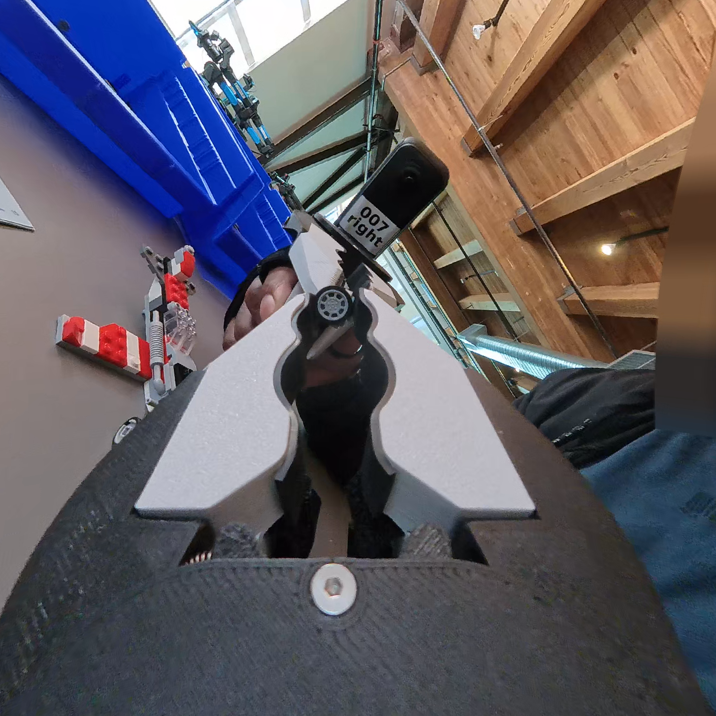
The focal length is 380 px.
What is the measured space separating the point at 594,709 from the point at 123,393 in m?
0.19

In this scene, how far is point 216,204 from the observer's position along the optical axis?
14.47 inches

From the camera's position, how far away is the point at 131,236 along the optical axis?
0.28 metres

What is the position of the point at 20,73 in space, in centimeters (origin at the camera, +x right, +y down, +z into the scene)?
(-22.8, -19.1, 22.5)

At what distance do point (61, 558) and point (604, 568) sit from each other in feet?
0.27

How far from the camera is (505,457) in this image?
0.08 meters

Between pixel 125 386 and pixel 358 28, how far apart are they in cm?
553.7

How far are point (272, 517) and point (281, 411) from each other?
0.02 meters

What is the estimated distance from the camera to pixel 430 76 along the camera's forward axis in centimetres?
475.4

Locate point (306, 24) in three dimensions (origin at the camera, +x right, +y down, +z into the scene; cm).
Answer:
(-55.7, -342.7, 362.2)

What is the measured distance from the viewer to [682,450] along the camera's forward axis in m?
0.29

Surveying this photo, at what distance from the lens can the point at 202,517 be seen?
63 mm

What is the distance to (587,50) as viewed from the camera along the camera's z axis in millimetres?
2940

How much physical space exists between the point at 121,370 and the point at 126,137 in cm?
21.4

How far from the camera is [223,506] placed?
65mm

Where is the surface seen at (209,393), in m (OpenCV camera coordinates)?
(-0.035, 0.008, 0.085)

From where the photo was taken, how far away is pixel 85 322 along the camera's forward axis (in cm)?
16.7
